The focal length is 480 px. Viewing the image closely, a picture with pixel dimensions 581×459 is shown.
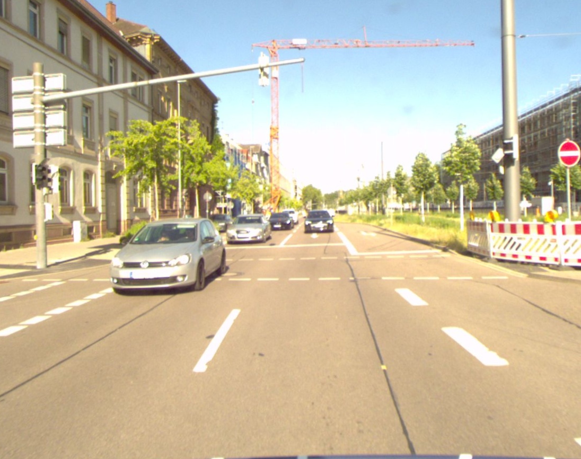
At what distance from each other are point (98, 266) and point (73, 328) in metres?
9.13

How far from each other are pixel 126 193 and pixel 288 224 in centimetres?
1199

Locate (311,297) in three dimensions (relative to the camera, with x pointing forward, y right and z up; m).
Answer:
(9.22, 0.40, -1.29)

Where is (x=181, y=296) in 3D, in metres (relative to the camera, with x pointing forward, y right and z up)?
(9.93, -2.21, -1.35)

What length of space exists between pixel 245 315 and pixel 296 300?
1359mm

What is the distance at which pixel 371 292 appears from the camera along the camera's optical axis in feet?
31.2

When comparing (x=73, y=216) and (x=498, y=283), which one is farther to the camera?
(x=73, y=216)

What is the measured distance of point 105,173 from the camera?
2818 cm

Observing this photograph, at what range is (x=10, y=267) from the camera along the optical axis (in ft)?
50.5

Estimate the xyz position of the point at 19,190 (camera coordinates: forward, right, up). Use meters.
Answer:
(20.47, -11.34, 1.66)

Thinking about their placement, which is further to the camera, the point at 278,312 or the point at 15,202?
the point at 15,202

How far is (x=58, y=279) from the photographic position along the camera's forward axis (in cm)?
1355

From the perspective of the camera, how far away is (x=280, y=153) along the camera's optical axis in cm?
7051

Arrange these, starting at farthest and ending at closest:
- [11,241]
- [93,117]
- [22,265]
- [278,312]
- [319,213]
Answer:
[319,213]
[93,117]
[11,241]
[22,265]
[278,312]

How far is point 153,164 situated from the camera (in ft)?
81.1

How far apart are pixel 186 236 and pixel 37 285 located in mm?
4255

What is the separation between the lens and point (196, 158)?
33.5 m

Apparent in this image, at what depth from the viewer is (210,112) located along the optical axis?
55495 mm

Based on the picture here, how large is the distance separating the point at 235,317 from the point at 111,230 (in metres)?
24.7

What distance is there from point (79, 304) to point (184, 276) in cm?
215

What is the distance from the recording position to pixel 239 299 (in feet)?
30.6

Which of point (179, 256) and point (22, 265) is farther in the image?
point (22, 265)

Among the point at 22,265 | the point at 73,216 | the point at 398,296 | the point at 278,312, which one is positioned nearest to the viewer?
the point at 278,312
